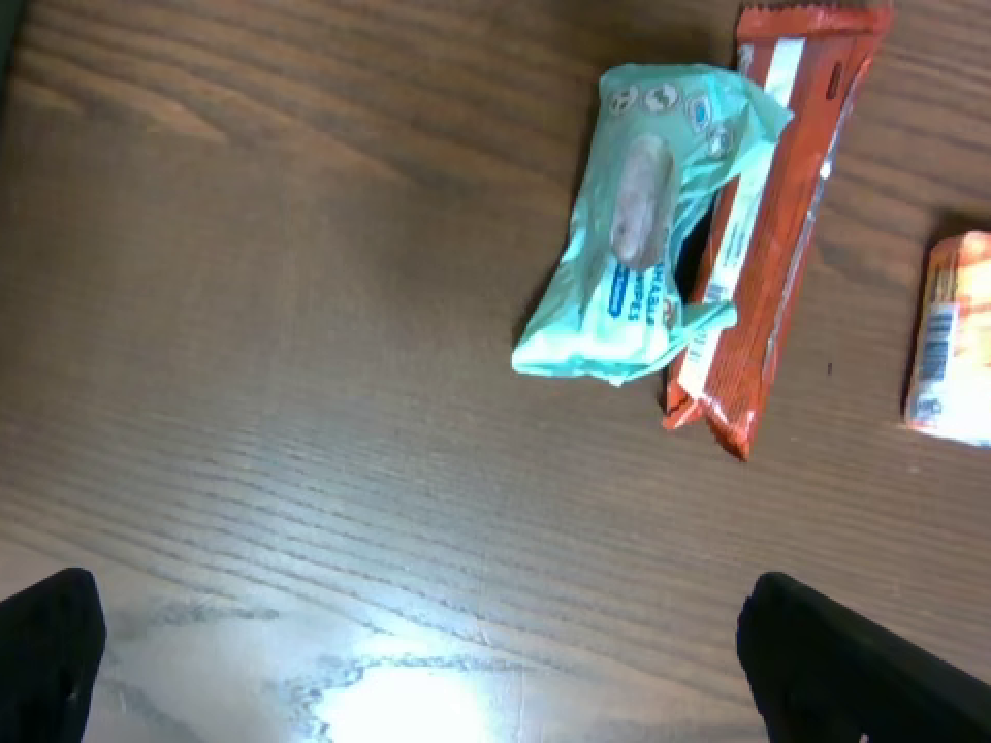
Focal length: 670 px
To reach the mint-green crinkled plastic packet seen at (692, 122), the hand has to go right.
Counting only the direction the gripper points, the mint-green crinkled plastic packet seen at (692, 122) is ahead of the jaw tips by 0.164 m.
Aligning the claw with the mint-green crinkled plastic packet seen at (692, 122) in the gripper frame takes 0.092 m to the right and 0.050 m up.
